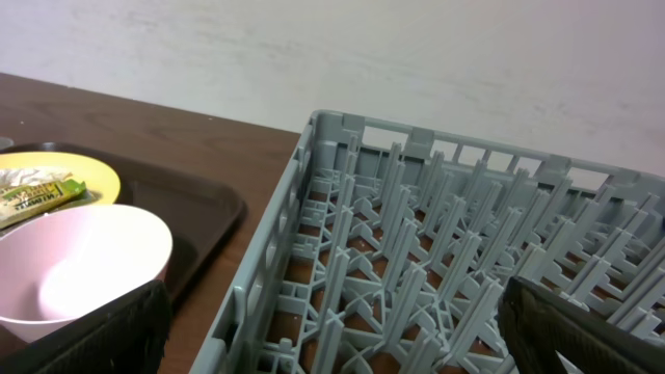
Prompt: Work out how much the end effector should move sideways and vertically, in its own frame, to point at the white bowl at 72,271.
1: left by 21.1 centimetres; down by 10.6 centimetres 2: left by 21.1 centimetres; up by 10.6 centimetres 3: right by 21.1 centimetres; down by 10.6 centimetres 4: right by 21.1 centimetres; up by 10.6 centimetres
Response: 1

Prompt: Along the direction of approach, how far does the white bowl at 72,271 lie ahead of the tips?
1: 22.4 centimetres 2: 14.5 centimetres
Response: 2

